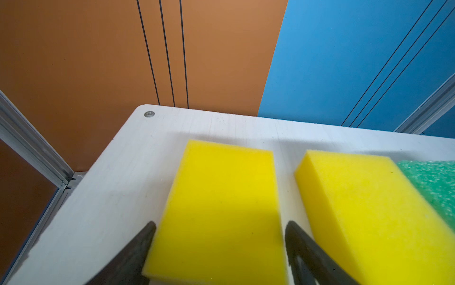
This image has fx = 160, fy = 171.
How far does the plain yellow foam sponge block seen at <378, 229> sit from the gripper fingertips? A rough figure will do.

The straight-line distance between the gripper tips and the plain yellow foam sponge block seen at <378, 229> is 0.09 m.

